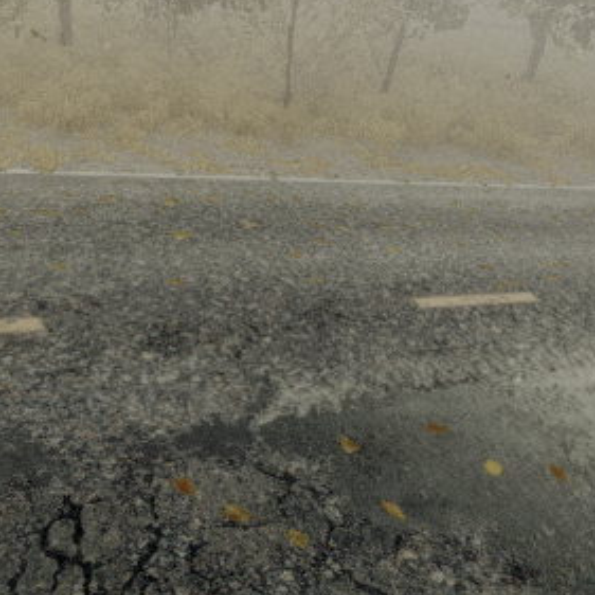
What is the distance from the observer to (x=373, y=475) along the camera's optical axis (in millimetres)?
4374

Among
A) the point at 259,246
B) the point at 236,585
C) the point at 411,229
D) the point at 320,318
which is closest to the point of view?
the point at 236,585

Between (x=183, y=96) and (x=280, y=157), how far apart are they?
2.79m

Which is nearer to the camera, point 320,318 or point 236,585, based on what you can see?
point 236,585

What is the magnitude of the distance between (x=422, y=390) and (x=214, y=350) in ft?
5.22

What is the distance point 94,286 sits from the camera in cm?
551

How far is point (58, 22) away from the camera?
16.4m

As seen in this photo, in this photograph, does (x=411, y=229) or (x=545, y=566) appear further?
(x=411, y=229)

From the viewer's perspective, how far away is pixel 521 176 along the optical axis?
13059 mm

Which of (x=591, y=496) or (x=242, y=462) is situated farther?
(x=591, y=496)

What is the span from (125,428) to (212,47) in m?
15.8

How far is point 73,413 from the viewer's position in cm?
411

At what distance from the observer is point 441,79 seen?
66.8ft

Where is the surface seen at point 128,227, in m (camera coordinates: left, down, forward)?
(1.76, -0.73, 6.76)

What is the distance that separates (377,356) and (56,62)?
32.9 ft

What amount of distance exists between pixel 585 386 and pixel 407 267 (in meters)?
2.09

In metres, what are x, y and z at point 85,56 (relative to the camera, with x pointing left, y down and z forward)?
(4.72, -5.37, 14.31)

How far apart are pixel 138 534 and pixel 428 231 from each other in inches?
234

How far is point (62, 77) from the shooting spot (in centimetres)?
1160

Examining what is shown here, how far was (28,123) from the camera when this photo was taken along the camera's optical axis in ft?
32.3

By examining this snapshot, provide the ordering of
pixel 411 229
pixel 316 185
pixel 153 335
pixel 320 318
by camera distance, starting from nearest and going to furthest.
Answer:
1. pixel 153 335
2. pixel 320 318
3. pixel 411 229
4. pixel 316 185

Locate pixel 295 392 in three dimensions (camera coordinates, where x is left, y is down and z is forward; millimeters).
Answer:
(47, 669, 4894)
